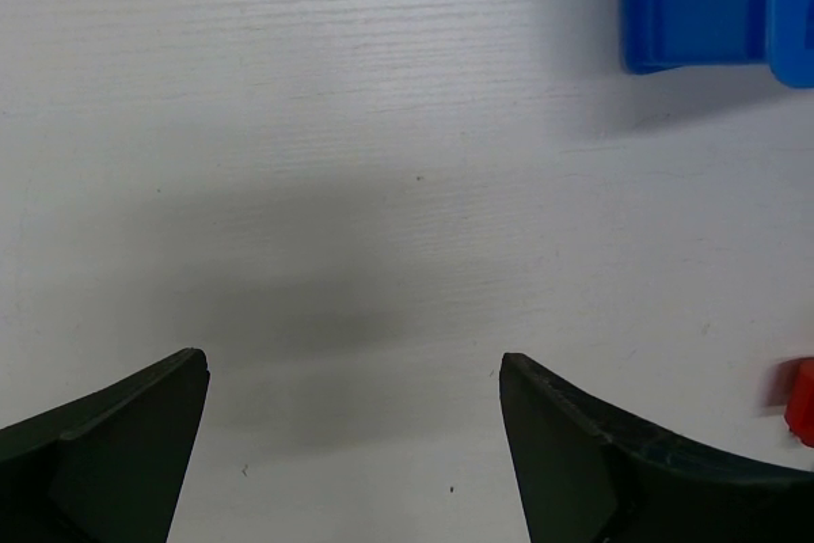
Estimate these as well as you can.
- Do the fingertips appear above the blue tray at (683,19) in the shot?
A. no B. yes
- A.
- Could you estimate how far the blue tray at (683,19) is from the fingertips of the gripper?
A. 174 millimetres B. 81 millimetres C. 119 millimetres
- A.
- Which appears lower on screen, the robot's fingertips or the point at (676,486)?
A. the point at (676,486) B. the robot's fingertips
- A.
